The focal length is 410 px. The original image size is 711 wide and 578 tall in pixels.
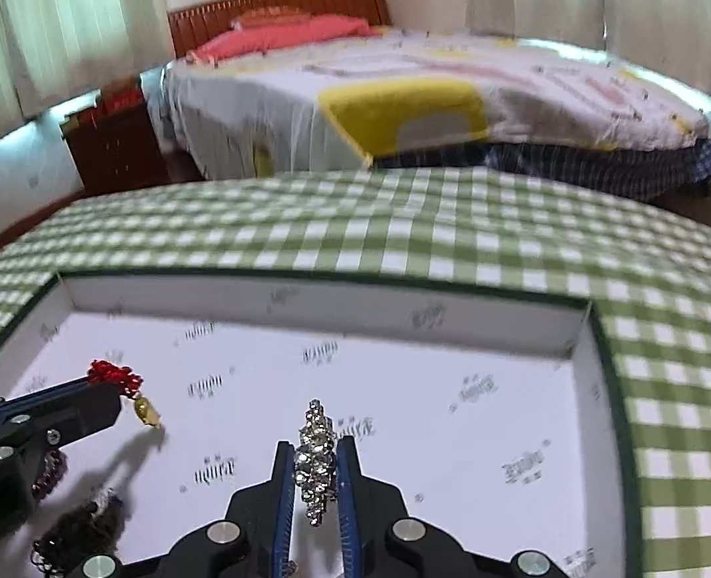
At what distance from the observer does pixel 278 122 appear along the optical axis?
1.652ft

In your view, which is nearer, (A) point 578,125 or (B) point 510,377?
(B) point 510,377

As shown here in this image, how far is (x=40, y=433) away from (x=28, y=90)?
2.404 m

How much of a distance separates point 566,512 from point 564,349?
8.1 centimetres

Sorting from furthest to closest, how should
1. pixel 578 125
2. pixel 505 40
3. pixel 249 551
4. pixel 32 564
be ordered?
pixel 505 40, pixel 578 125, pixel 32 564, pixel 249 551

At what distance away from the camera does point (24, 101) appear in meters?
1.462

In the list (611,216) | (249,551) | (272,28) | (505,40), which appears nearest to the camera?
(249,551)

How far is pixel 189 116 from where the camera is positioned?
4.044 feet

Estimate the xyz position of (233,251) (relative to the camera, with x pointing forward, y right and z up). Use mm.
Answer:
(285, -88, 28)

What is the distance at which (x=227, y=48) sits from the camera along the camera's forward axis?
5.449ft

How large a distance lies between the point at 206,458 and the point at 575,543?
15.5 centimetres

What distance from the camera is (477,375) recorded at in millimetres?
179

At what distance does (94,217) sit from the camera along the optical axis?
1.250 ft

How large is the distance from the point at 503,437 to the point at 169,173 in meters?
2.268

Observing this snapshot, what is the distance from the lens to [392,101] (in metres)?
0.433

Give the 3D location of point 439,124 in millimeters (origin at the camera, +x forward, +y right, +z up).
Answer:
(463, 106, 204)

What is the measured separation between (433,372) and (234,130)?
0.682 m

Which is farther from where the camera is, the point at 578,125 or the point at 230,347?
the point at 578,125

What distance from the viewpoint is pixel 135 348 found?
210 mm

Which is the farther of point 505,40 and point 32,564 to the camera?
point 505,40

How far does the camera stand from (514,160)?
0.524 metres

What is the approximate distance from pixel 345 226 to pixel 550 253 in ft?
0.454

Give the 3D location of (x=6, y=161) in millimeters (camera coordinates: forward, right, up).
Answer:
(1641, -1978, 868)
